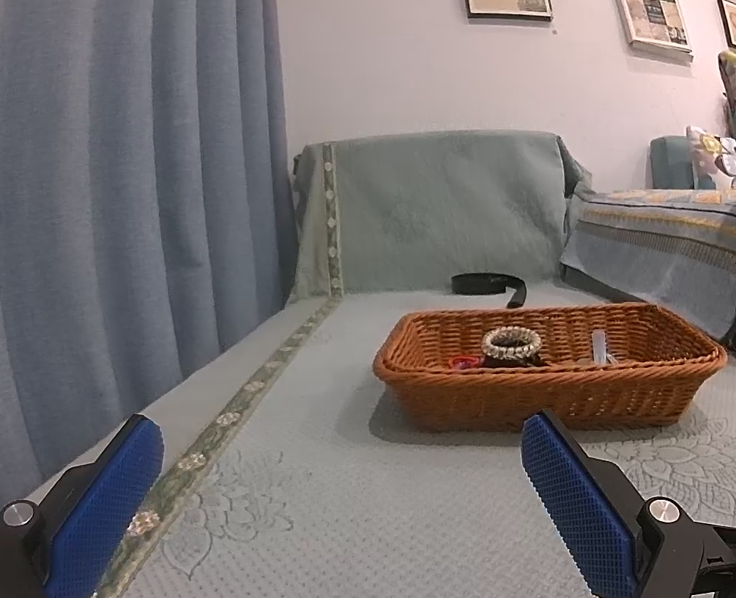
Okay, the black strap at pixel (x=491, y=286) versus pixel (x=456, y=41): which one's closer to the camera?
The black strap at pixel (x=491, y=286) is closer.
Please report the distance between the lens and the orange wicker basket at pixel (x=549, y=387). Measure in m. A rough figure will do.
It's about 0.30m away.
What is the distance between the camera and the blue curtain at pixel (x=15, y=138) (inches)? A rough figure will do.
Approximately 14in.
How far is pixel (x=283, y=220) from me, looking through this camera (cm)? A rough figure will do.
That's 130cm.
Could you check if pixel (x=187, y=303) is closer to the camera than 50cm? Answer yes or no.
No.
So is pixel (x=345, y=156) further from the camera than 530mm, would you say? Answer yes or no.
Yes.
